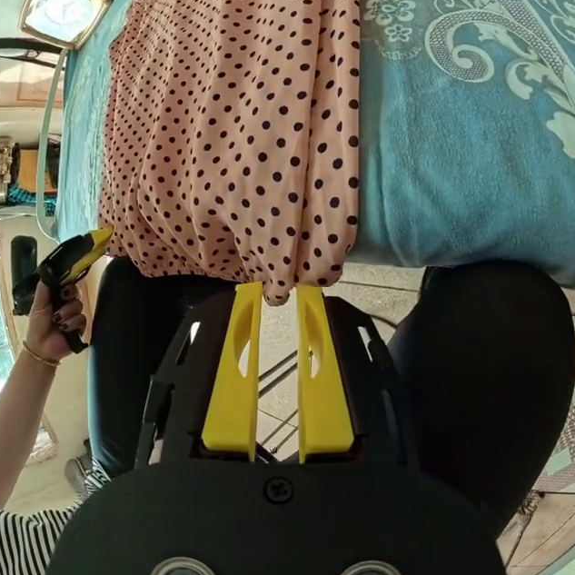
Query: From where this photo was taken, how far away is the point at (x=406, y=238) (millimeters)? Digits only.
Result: 160
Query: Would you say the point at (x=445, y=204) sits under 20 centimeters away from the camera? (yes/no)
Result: yes
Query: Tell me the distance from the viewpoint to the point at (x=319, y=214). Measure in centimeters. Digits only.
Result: 17.4
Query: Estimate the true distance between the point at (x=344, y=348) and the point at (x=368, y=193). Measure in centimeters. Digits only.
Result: 11.3
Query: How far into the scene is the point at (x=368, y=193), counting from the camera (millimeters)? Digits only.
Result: 156
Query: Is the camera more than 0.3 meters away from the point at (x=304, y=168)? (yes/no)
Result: no
